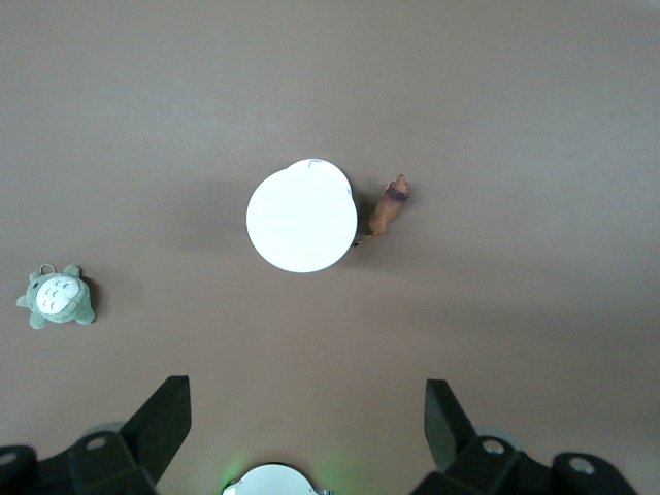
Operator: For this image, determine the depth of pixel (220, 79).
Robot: It's 60.7 cm away.
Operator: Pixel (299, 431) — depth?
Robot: Roughly 70.8 cm from the viewpoint.
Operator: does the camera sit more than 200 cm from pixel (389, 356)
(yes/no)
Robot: No.
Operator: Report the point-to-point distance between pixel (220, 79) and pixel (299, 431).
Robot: Close to 60.1 cm.
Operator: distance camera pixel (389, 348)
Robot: Roughly 67.8 cm.
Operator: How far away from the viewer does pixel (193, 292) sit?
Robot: It's about 66.6 cm away.
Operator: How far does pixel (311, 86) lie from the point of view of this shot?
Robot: Estimated at 60.7 cm.
